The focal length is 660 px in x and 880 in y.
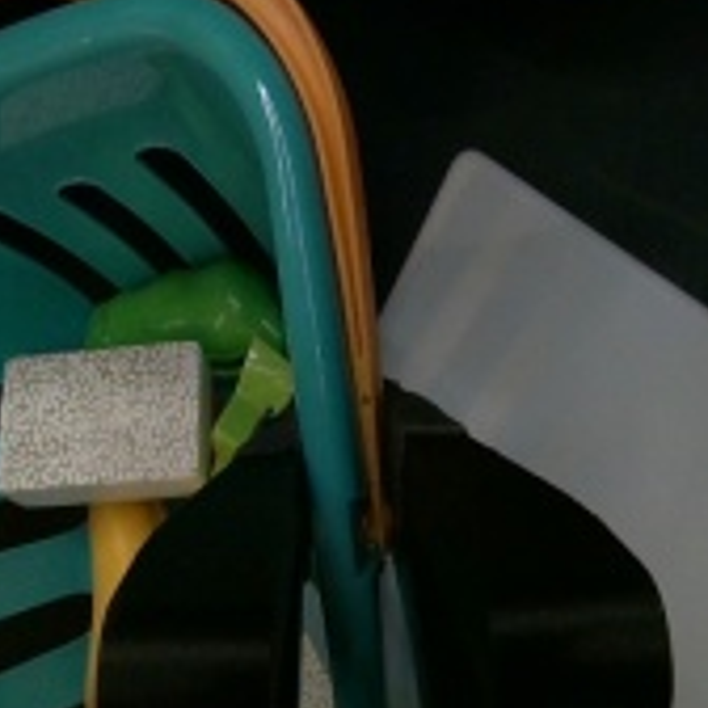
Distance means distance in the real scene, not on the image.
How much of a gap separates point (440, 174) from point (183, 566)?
7.83 inches

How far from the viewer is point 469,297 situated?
0.803 feet

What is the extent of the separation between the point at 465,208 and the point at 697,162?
0.075m

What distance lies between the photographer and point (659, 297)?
21.9 centimetres

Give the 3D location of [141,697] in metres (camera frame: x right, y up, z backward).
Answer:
(-0.023, -0.027, -0.069)

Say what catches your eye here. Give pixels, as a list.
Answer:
- teal basket (44, 305)
- grey sponge (103, 423)

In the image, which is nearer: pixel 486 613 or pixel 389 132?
pixel 486 613

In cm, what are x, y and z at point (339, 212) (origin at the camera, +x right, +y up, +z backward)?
(-0.3, 1.9, -11.8)

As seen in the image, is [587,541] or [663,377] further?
[663,377]

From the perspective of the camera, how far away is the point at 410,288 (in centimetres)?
25.5

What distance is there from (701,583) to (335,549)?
0.145 metres

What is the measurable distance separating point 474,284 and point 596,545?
0.548 feet

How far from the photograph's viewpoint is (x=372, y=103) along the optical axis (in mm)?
274

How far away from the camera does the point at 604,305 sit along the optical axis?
22.5 centimetres

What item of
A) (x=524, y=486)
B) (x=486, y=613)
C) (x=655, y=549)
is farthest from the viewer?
(x=655, y=549)

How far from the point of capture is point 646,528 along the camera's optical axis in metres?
0.213

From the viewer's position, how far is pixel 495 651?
7.2 centimetres

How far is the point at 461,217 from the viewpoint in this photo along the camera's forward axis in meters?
0.250
